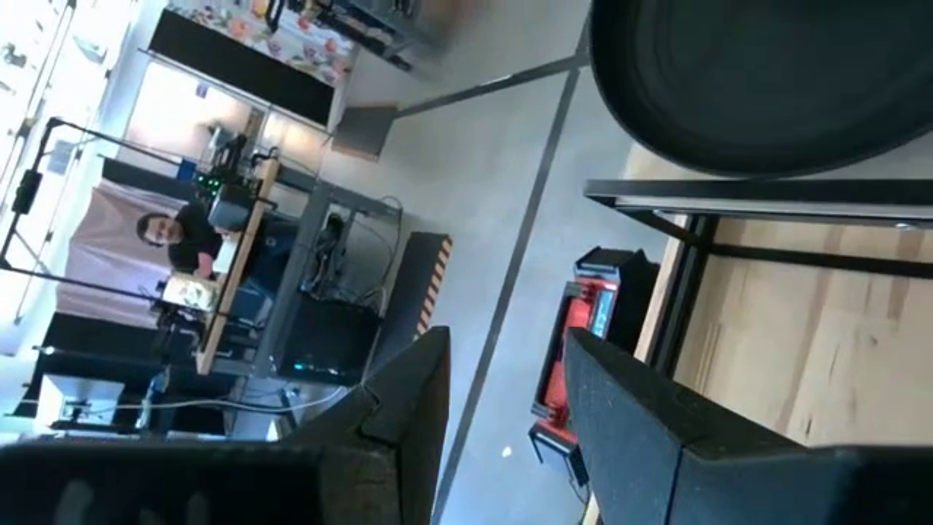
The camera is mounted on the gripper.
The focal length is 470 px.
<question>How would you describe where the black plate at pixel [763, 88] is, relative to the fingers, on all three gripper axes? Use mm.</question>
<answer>right by 161 millimeters, up by 60 millimeters and forward by 197 millimeters</answer>
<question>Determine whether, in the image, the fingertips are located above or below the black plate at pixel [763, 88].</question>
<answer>below</answer>
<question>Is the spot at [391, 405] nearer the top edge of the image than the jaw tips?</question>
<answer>no</answer>
